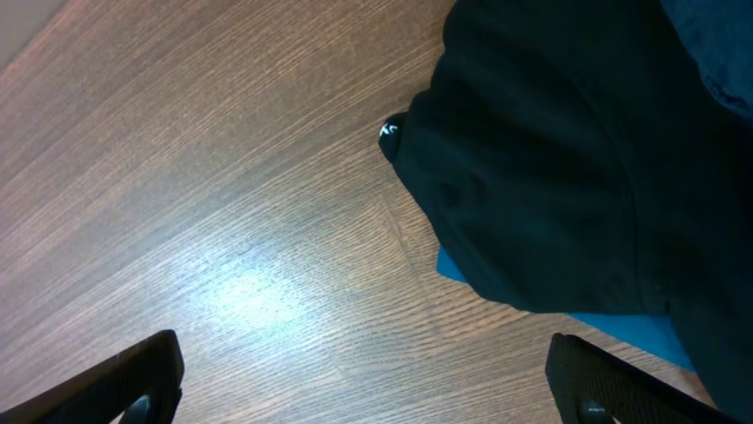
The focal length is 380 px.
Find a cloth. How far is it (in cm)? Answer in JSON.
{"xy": [641, 330], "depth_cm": 19.4}
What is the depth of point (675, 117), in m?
0.18
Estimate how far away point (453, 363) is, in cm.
23.0
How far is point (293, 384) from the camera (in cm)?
26.6
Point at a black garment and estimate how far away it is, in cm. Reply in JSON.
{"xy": [568, 154], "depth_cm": 18.8}
